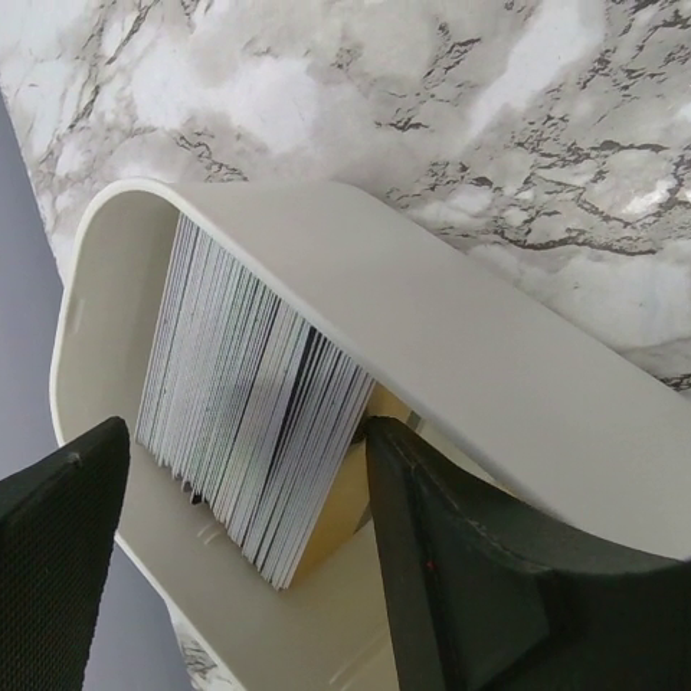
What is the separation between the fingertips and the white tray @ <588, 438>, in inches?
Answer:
approximately 2.9 inches
